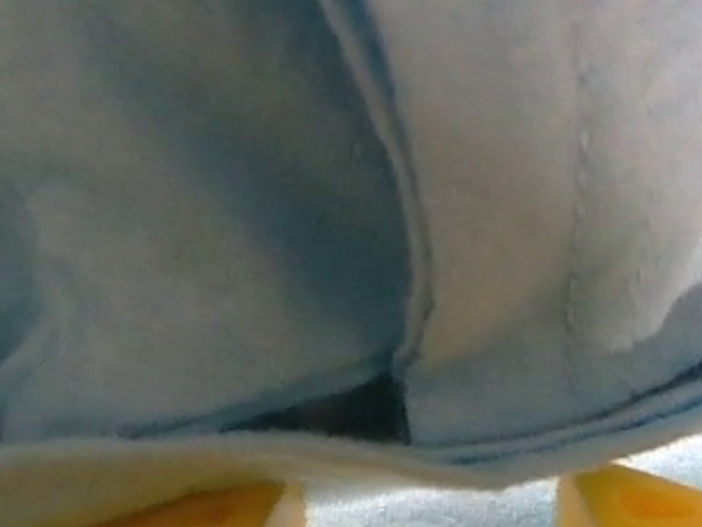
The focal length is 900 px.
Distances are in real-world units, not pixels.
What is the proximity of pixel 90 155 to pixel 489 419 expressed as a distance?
4.4cm

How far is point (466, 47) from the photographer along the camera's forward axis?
0.07m

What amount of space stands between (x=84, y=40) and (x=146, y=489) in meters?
0.04

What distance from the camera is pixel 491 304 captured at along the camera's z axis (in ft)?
0.28

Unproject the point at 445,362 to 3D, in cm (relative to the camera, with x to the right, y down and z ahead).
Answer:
(0.9, 0.9, 8.6)

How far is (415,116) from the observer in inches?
3.04

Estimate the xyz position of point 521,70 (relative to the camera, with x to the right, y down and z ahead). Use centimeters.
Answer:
(1.5, -1.7, 7.6)

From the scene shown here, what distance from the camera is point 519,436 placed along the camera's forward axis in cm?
8.8

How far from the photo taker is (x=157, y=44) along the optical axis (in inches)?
3.01

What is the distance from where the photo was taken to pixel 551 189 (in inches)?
3.19

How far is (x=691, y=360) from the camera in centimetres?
9.3

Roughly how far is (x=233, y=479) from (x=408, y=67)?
40mm

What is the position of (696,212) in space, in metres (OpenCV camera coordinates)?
(0.034, -0.005, 0.086)

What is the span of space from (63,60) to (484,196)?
1.50 inches

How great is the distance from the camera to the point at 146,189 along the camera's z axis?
0.261 ft

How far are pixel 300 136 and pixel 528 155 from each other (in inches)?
0.82

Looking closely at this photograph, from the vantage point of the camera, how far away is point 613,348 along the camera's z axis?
8.9 centimetres
